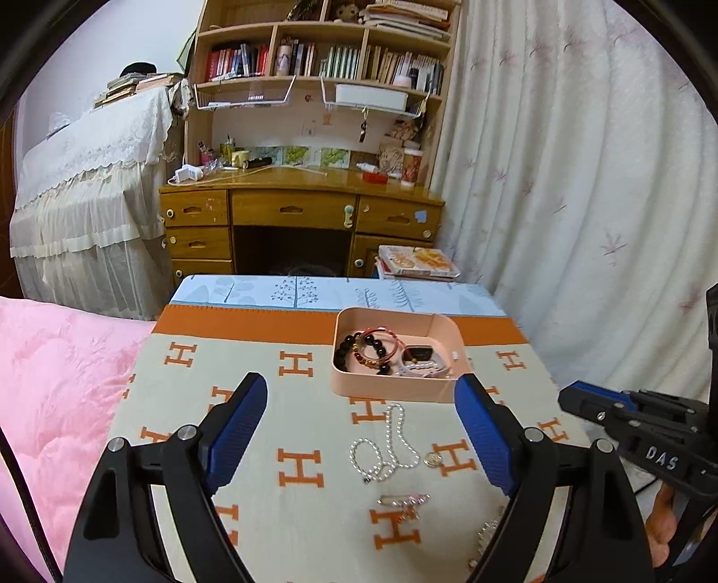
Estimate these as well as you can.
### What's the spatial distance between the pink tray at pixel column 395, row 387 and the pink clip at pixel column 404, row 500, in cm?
13.5

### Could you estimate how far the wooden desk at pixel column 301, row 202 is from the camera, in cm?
97.2

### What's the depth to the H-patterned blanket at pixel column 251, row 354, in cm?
36.2

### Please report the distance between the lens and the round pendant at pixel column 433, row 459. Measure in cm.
26.6

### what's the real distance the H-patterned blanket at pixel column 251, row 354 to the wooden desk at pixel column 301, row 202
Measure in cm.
76.3

